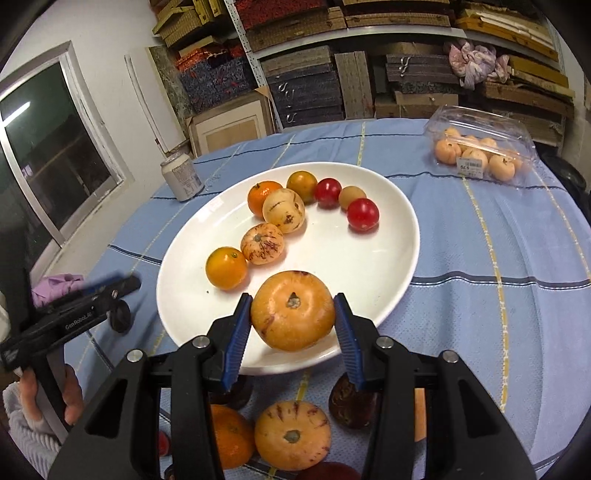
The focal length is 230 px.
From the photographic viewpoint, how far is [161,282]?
0.200m

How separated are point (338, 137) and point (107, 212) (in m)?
1.296

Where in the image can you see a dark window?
[48,155]

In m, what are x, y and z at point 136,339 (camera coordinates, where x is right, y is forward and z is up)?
(-0.181, 0.201, -0.113)

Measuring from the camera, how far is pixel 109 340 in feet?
0.686

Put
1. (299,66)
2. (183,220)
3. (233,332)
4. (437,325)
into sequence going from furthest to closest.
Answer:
(299,66) > (183,220) > (437,325) > (233,332)

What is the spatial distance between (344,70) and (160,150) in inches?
48.09

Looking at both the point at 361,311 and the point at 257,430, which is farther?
the point at 361,311

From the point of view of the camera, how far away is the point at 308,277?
0.378ft

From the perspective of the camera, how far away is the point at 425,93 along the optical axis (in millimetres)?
799

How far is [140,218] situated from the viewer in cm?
43.0

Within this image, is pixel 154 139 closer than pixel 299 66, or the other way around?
pixel 299 66

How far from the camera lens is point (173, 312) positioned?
7.01 inches

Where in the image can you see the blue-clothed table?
(498, 258)

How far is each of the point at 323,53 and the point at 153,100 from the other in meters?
1.095

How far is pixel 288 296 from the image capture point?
106mm

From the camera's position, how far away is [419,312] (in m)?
0.146

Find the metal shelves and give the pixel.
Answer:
(369, 31)

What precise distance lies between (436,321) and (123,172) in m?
1.557

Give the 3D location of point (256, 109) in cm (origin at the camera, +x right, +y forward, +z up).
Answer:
(-19.7, 110.3, 75.0)
